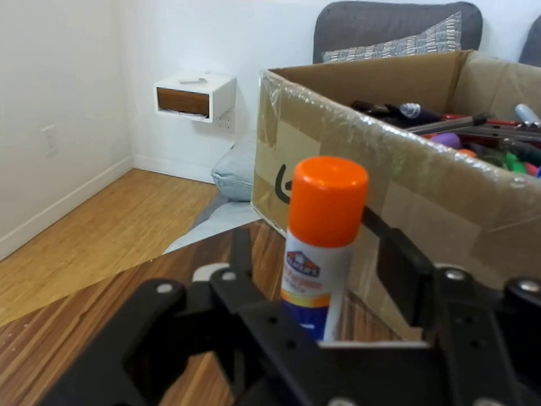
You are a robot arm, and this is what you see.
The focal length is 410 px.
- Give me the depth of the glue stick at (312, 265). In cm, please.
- I'd say 15.3 cm.
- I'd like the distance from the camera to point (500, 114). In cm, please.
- The depth is 39.0 cm.
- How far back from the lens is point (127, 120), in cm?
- It's roughly 255.6 cm from the lens.
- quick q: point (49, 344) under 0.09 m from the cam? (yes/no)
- no
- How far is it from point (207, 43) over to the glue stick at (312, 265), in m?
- It comes to 2.251 m.
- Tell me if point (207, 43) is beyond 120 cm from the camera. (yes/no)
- yes
